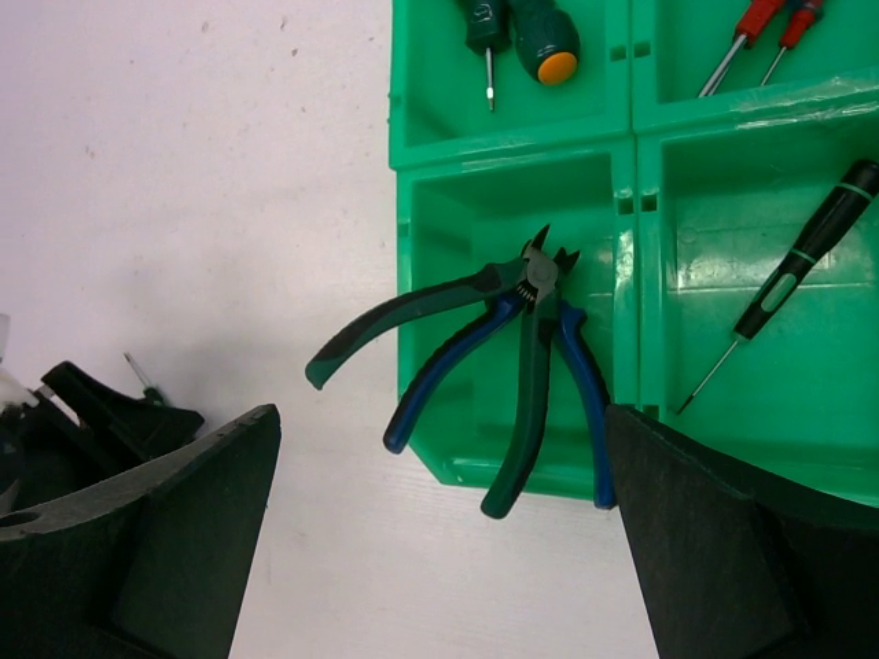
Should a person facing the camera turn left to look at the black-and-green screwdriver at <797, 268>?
yes
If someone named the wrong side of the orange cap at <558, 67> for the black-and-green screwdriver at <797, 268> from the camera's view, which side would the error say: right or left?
left
